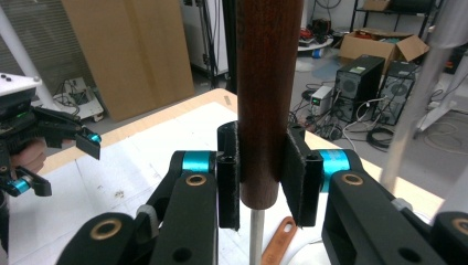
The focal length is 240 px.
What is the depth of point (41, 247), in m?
0.373
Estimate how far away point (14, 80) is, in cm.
28.2
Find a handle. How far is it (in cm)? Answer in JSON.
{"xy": [285, 233], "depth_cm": 34.6}
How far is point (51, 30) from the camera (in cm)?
205.2
